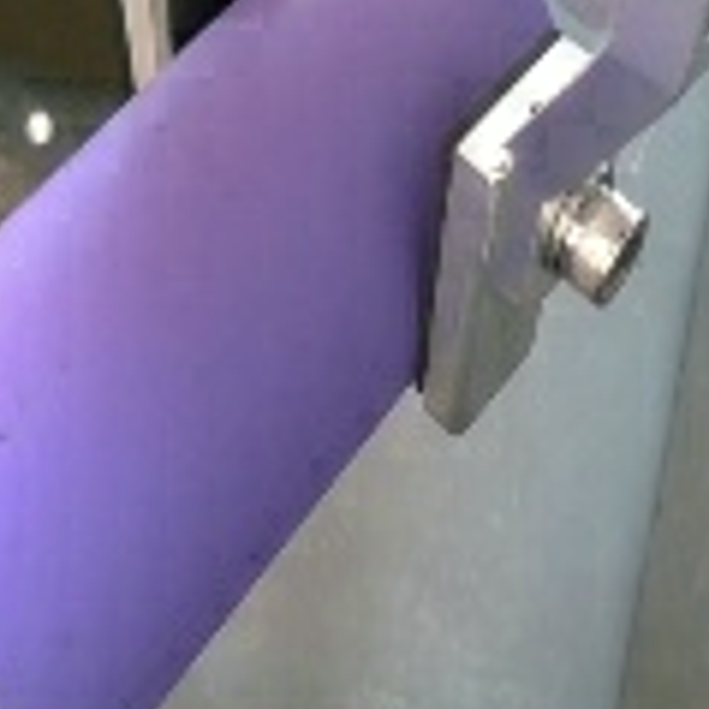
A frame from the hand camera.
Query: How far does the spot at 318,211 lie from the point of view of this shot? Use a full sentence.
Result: From where the picture was taken, the spot at 318,211 is about 0.11 metres away.
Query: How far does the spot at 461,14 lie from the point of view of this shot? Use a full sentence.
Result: From where the picture was taken, the spot at 461,14 is about 0.12 metres away.
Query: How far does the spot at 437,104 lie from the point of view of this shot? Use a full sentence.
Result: From where the picture was taken, the spot at 437,104 is about 0.12 metres away.
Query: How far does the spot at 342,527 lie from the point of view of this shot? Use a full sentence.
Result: From where the picture was taken, the spot at 342,527 is about 0.28 metres away.
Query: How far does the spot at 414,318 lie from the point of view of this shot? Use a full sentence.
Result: From where the picture was taken, the spot at 414,318 is about 0.13 metres away.
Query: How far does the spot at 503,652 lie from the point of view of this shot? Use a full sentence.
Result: From where the picture was taken, the spot at 503,652 is about 0.26 metres away.
